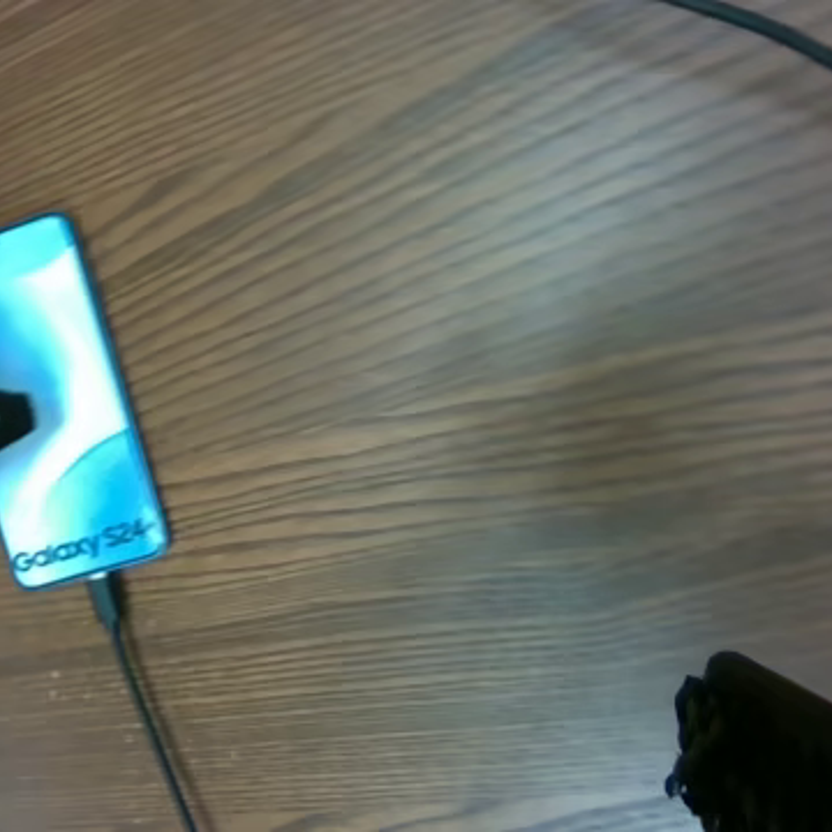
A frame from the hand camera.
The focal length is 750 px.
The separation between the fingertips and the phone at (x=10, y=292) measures 0.297 m.
